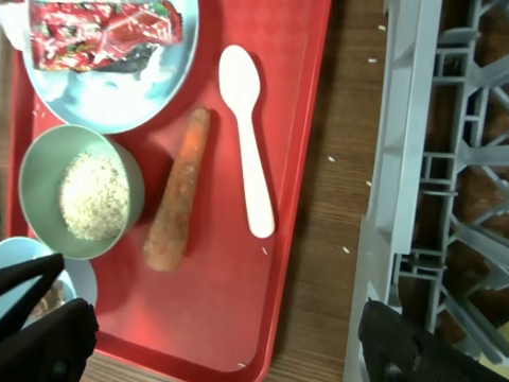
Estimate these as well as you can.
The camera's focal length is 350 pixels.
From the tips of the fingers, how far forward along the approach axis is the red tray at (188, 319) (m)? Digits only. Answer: 0.178
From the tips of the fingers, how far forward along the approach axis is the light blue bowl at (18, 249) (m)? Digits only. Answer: 0.211
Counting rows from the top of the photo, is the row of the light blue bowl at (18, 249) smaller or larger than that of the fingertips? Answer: smaller
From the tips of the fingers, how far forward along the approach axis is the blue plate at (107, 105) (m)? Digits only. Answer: 0.252
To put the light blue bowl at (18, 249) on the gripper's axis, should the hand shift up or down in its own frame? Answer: down
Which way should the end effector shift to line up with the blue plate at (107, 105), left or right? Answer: left
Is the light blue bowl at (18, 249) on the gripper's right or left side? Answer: left
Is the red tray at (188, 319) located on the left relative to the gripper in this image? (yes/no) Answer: yes
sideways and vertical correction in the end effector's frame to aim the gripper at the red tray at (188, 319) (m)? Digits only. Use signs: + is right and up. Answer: [-0.037, -0.181]
